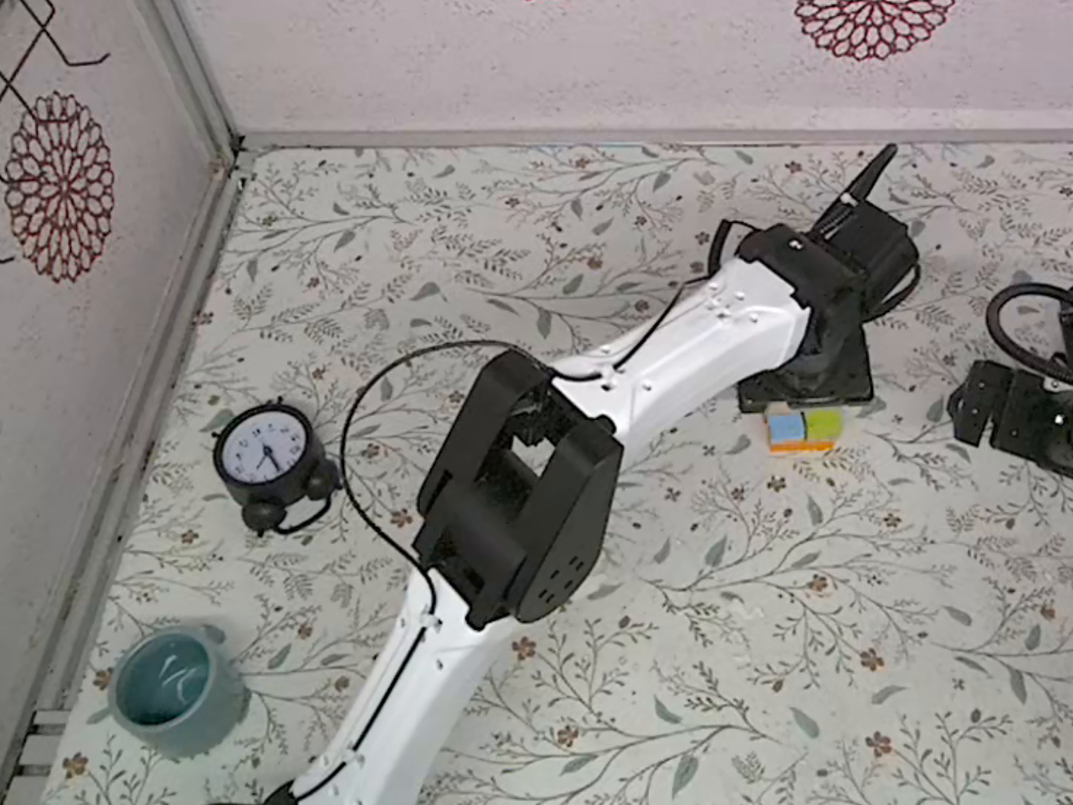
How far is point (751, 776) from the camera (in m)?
0.81
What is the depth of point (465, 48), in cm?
119.2
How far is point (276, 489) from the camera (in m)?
0.95
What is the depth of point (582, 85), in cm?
124.2
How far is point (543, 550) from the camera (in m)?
0.57
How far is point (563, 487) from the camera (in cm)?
55.9
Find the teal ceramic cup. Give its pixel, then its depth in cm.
(171, 684), 84.1 cm
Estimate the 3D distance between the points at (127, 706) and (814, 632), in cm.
51.9
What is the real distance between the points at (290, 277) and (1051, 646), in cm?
79.6
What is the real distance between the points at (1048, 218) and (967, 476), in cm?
34.1
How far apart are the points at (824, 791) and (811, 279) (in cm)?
39.7
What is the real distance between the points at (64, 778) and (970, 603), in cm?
71.5
